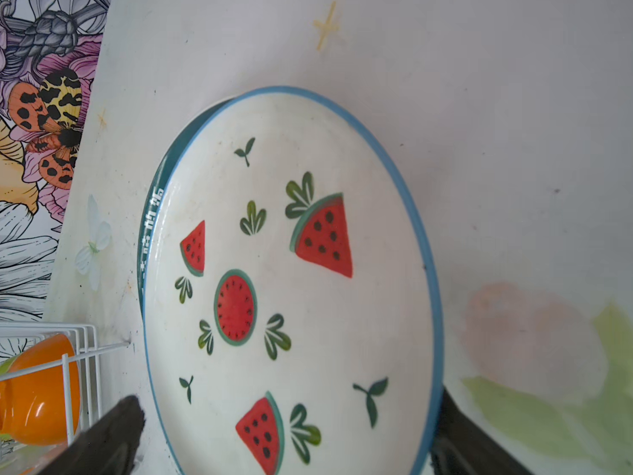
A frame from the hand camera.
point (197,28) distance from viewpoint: 23.1 cm.
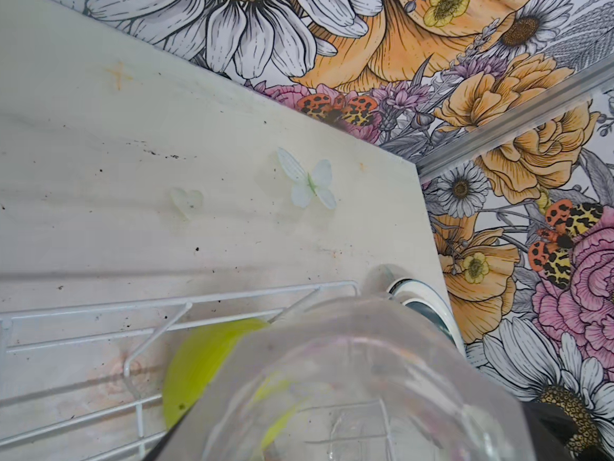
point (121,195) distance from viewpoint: 34.8 cm.
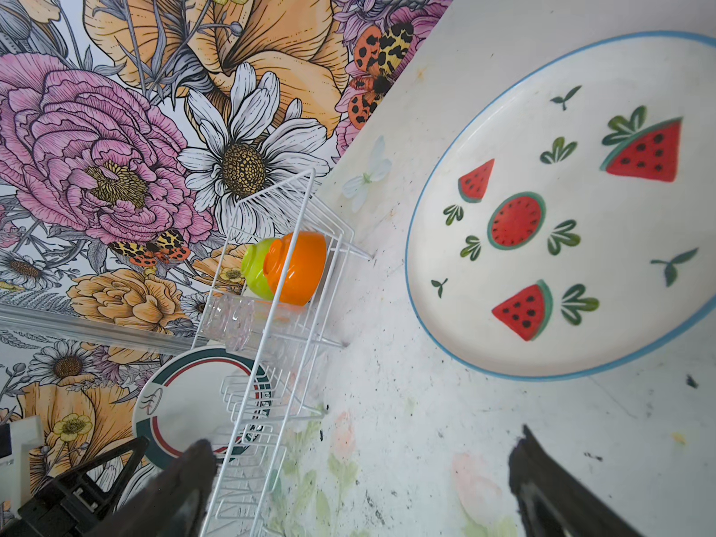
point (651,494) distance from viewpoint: 14.1 cm.
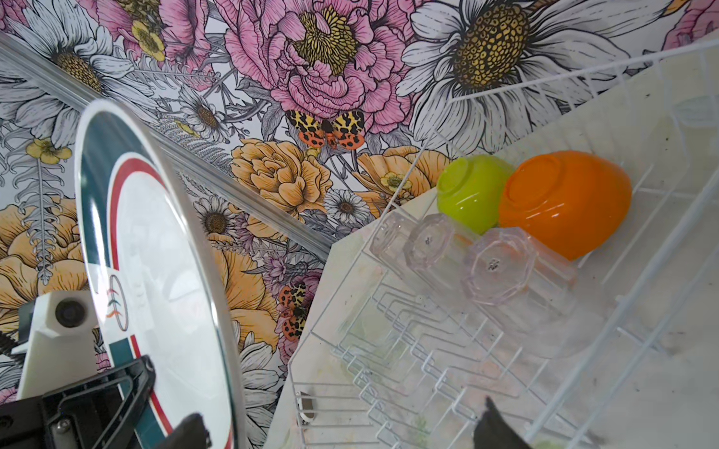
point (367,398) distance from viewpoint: 47.7 cm.
